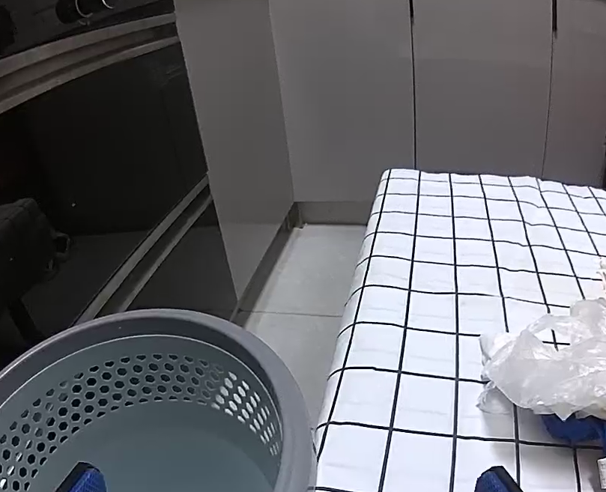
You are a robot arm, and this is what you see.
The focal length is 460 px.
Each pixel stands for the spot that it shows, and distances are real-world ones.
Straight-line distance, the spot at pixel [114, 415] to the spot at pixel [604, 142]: 121.0 centimetres.
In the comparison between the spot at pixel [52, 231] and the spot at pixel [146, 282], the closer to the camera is the spot at pixel [52, 231].
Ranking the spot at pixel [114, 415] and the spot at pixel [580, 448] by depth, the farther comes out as the spot at pixel [114, 415].
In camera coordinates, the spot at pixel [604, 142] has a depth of 98.5 centimetres.
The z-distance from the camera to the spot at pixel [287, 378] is 26.7 centimetres.
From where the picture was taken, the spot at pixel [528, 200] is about 49.5 centimetres away.
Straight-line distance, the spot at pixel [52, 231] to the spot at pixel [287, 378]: 31.5 centimetres.
